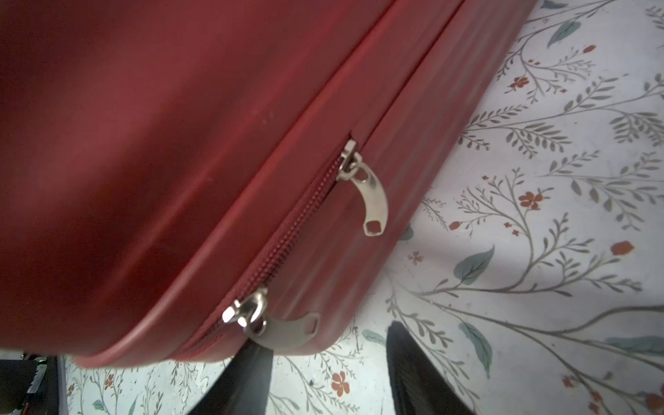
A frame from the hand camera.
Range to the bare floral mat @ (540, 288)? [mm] About 143 mm
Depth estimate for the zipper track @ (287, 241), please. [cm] About 8.0 cm
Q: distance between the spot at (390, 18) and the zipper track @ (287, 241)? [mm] About 79 mm
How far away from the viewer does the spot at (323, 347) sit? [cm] About 15.1 cm
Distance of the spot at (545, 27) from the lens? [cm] About 22.5 cm
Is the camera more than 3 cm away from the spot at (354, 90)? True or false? True
